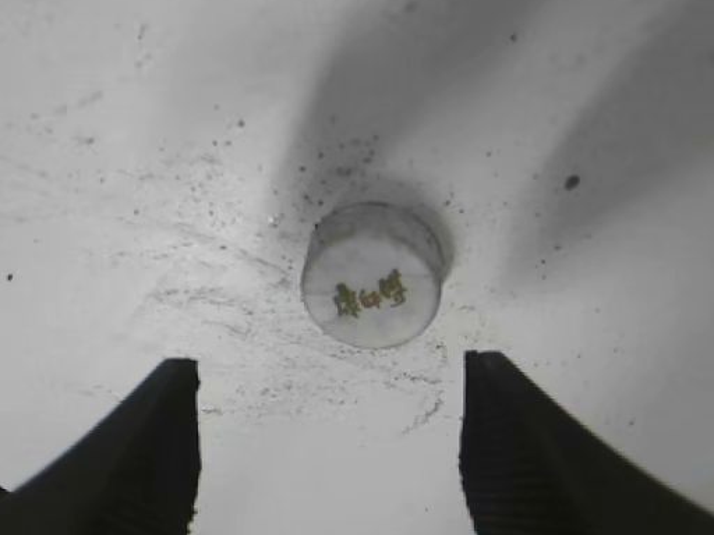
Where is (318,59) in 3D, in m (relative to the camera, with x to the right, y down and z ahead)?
(-0.007, -0.038, 0.126)

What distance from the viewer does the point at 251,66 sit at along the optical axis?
0.421 ft

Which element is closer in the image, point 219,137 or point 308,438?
point 219,137

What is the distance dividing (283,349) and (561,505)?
0.316 feet

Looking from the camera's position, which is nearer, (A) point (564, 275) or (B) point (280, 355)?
(A) point (564, 275)

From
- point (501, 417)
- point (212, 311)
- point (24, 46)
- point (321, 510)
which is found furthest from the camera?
point (321, 510)

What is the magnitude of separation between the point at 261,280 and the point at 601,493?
9.3 cm

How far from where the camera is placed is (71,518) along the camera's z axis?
0.071 meters

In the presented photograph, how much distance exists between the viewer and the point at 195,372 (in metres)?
0.116

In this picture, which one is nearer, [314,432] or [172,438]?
[172,438]

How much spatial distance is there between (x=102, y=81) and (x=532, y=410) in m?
0.101

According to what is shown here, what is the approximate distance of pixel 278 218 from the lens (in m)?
0.145

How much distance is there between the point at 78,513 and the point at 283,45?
0.285 ft

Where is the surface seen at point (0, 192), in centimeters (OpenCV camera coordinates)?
(-7.9, -1.7, 15.1)

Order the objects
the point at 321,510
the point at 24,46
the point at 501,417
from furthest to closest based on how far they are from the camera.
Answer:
the point at 321,510, the point at 24,46, the point at 501,417

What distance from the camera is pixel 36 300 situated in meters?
0.166

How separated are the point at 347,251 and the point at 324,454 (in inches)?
2.82

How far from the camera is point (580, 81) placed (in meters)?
0.122

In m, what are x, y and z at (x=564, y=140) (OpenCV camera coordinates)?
(0.038, -0.024, 0.128)

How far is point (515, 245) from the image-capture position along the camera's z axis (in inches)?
5.55

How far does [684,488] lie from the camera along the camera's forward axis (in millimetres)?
169

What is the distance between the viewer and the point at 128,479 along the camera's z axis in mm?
84
